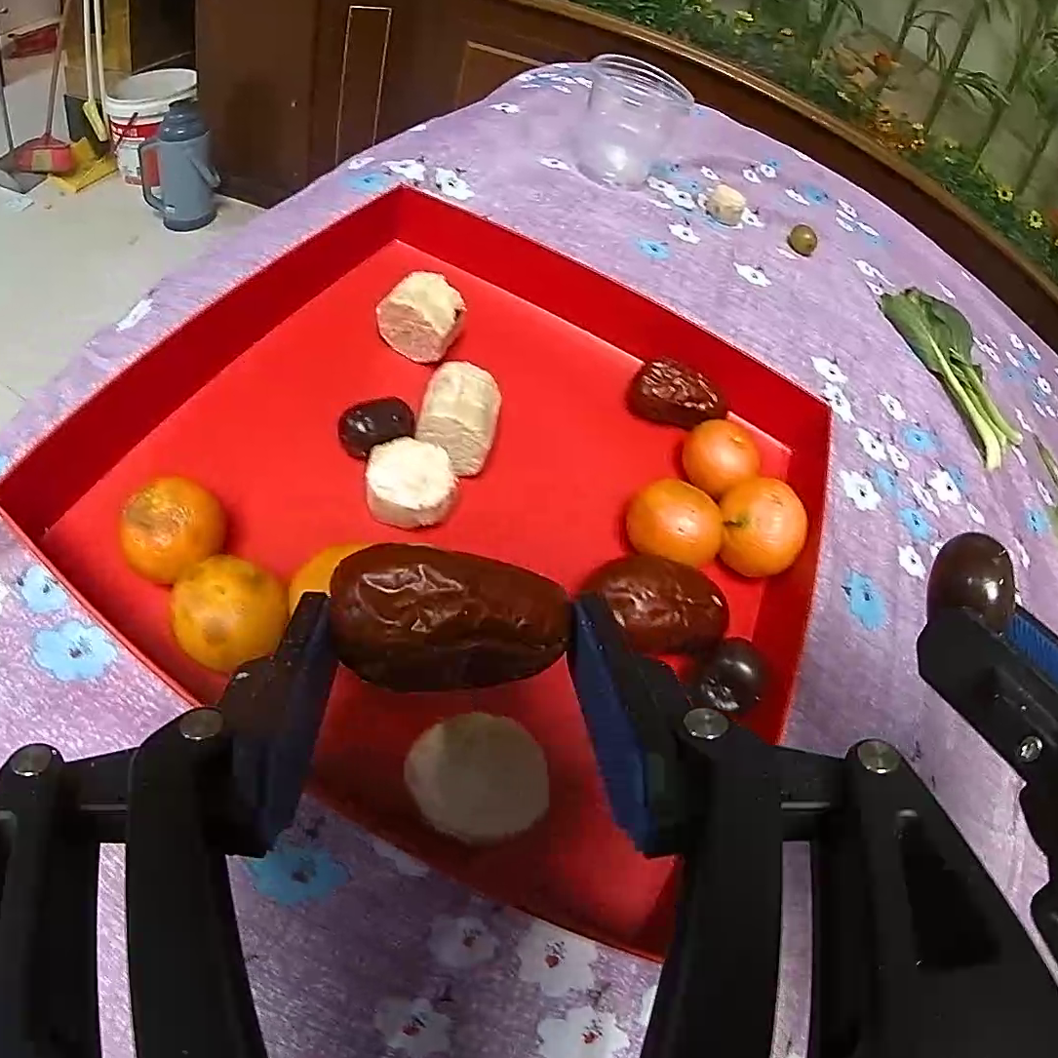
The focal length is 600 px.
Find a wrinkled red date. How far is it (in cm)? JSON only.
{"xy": [450, 616], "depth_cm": 10.3}
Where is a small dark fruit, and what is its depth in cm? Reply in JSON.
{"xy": [375, 426], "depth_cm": 20.3}
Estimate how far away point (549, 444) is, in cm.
23.3
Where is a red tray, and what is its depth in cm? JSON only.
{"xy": [222, 415], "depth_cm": 21.3}
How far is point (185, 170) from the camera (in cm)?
136.2
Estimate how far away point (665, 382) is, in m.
0.236
